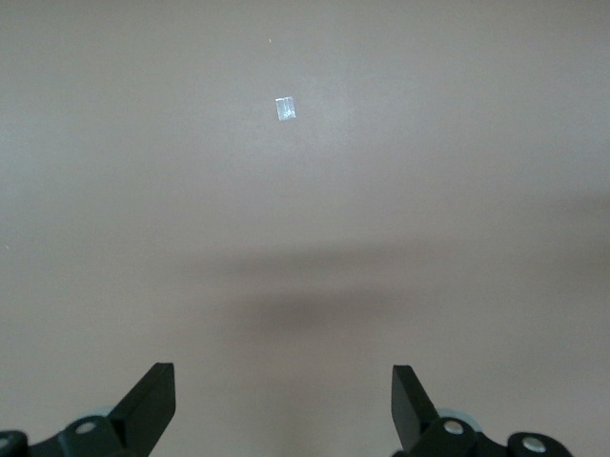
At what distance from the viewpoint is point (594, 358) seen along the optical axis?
584 mm

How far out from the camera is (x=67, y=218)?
559mm

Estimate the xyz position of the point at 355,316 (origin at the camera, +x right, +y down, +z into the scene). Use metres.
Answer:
(0.075, 0.131, 0.578)

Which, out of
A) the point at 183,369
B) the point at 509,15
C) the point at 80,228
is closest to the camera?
the point at 509,15

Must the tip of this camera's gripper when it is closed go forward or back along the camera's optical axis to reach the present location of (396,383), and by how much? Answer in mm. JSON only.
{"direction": "back", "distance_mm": 21}

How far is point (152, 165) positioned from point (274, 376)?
38.1 centimetres

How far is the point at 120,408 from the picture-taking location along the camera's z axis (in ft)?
0.38

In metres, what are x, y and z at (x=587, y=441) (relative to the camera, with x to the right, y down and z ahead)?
(0.465, 0.347, 0.612)

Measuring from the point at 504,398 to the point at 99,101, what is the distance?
77.5cm

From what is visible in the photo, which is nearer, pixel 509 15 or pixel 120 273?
pixel 509 15

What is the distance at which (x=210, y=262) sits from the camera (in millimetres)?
567

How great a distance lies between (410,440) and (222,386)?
0.55m

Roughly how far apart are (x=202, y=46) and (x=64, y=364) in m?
0.55

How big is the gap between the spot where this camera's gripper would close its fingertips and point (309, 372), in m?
0.46

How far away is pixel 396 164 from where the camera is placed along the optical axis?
53.4 centimetres

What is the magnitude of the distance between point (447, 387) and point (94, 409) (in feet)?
1.94

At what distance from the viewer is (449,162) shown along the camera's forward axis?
0.53m

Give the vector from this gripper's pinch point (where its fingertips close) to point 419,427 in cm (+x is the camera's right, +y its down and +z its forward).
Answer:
(4.5, -0.2, -5.1)

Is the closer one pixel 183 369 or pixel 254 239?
pixel 254 239

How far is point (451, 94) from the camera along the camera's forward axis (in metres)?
0.51

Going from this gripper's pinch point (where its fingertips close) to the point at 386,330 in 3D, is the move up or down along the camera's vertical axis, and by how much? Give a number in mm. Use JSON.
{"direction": "down", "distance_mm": 93}

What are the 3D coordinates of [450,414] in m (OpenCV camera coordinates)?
(0.235, 0.301, 0.605)

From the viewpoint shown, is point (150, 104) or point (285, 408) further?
point (285, 408)

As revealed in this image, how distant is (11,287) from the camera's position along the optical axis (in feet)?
1.91

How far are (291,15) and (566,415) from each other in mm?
754

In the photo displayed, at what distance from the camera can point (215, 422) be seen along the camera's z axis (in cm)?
61.9

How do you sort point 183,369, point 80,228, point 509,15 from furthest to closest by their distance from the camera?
point 183,369 → point 80,228 → point 509,15
